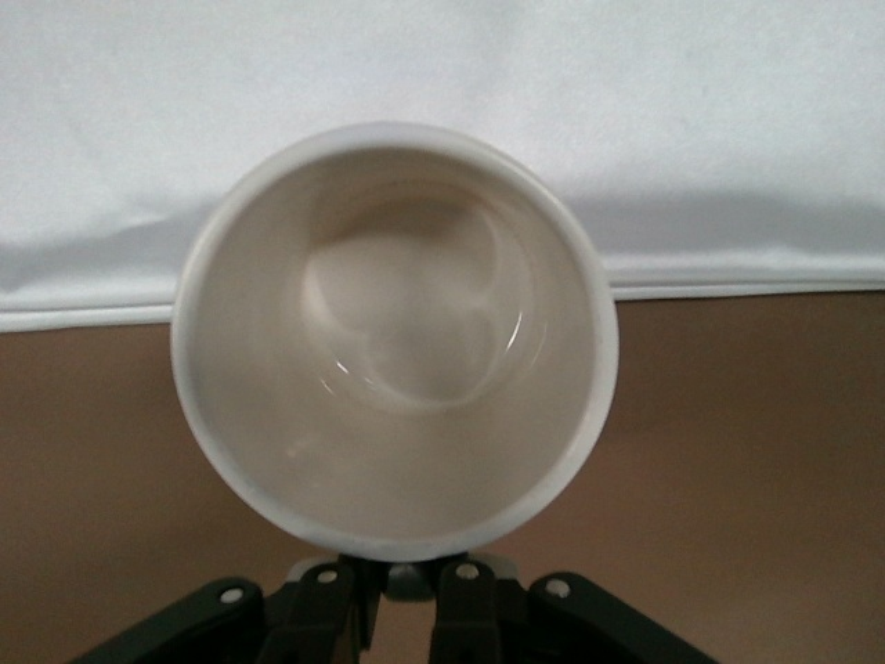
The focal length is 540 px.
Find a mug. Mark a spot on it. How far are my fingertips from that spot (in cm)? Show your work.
Where the fingertips would meet: pixel (410, 529), depth ~ 16.4 cm
Mug: pixel (394, 339), depth ~ 18.6 cm
Forward = object depth - fingertip depth = 18.6 - 16.4 = 2.2 cm
Right of the fingertips ~ -0.7 cm
Down from the fingertips ~ -5.8 cm
Distance = sqrt(forward**2 + right**2 + down**2) = sqrt(2.2**2 + (-0.7)**2 + (-5.8)**2) = 6.2 cm
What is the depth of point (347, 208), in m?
0.170
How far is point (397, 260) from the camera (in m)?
0.181
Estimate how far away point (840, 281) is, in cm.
23.5
